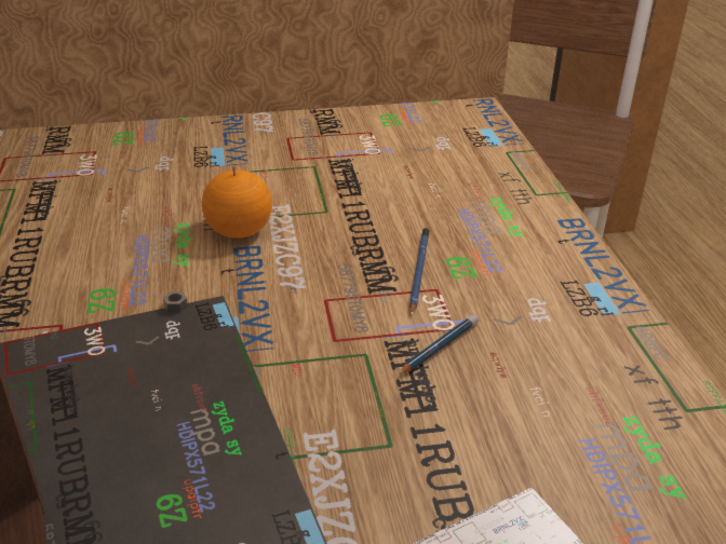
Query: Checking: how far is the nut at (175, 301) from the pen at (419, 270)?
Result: 235 mm
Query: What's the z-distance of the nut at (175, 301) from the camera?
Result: 769 mm
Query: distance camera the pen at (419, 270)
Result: 807 mm
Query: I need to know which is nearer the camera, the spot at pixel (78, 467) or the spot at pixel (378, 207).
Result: the spot at pixel (78, 467)
